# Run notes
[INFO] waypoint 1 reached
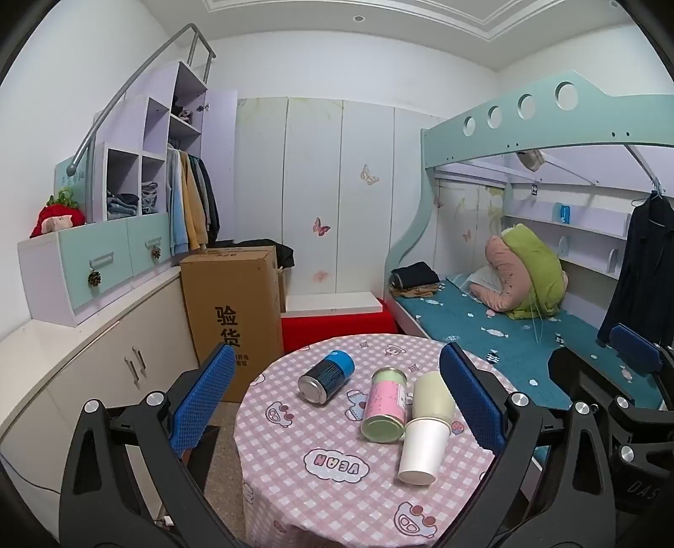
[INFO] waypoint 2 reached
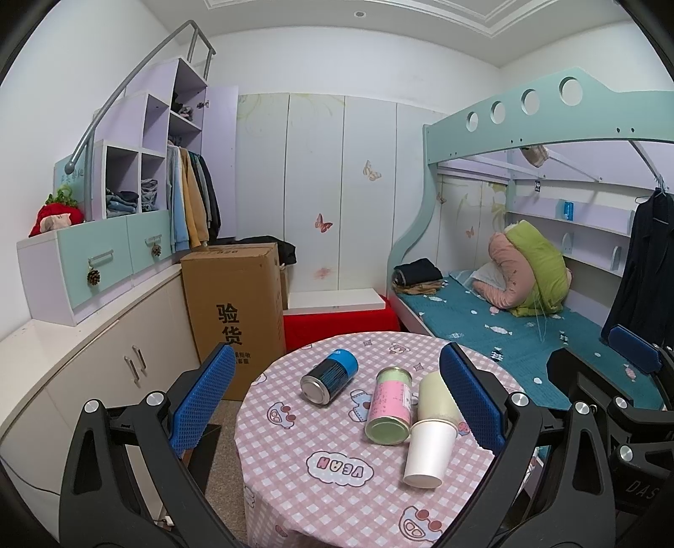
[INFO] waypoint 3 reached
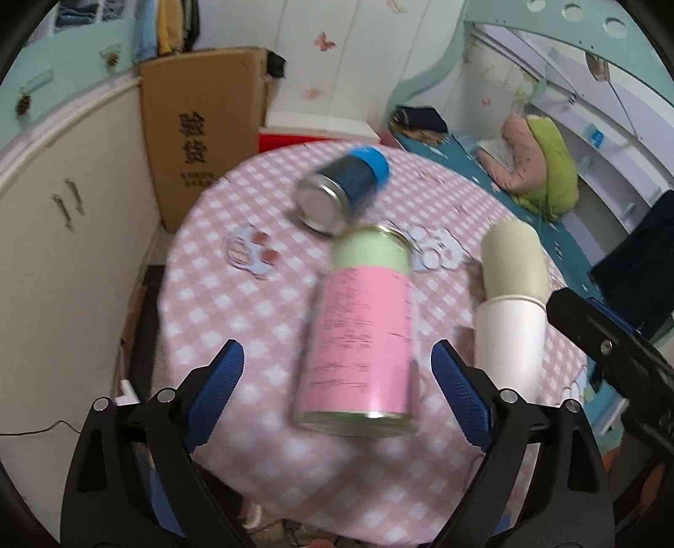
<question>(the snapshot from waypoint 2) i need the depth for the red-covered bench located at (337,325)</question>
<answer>154.0cm</answer>
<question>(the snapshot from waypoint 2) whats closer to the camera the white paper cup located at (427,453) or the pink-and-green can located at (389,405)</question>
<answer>The white paper cup</answer>
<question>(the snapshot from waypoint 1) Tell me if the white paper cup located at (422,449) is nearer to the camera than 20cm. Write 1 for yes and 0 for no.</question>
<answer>0</answer>
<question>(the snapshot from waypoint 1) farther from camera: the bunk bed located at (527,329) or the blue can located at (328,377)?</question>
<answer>The bunk bed</answer>
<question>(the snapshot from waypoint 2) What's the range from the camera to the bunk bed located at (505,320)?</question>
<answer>125.3cm</answer>
